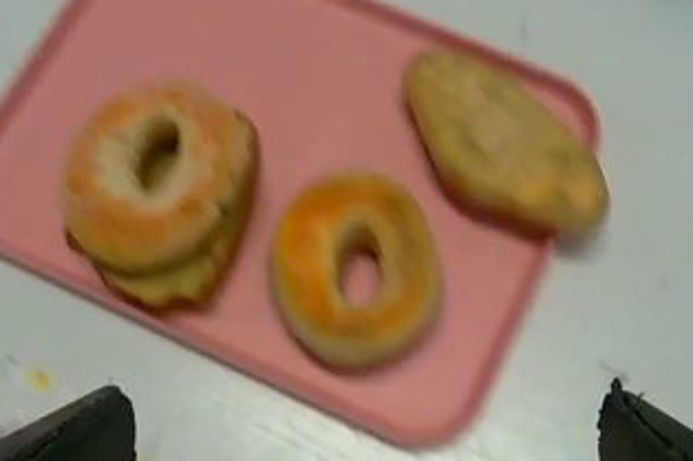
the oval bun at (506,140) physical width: 66mm
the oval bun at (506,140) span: 130mm
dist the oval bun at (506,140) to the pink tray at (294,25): 153mm
